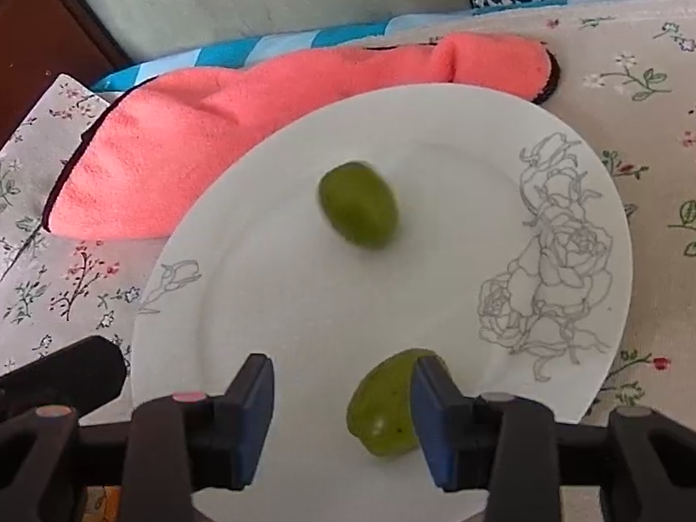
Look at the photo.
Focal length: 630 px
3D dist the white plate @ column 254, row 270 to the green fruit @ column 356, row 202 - 60 mm.
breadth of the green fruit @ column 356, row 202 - 27 mm.
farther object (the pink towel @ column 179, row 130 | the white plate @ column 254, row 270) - The pink towel.
